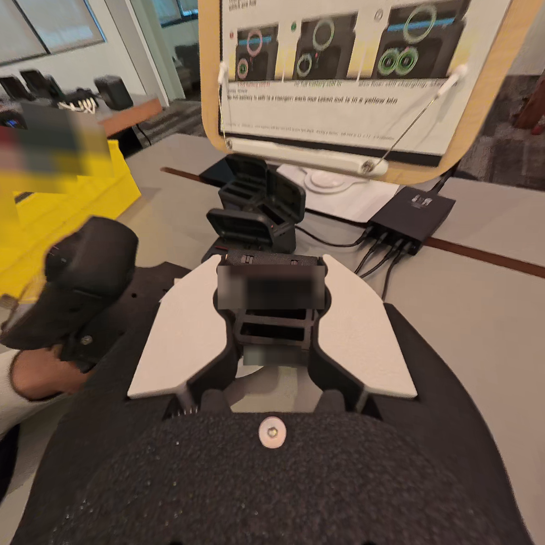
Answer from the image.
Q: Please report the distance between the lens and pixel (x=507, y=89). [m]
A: The depth is 2.232 m.
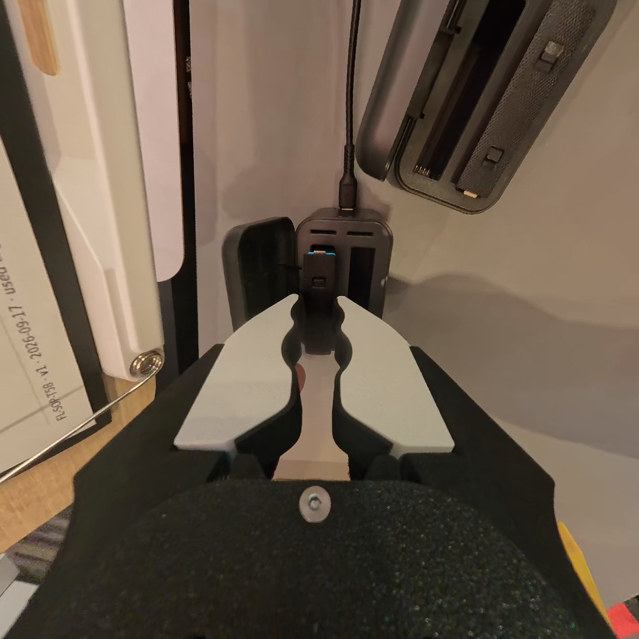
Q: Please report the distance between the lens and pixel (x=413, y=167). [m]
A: The depth is 0.113 m.
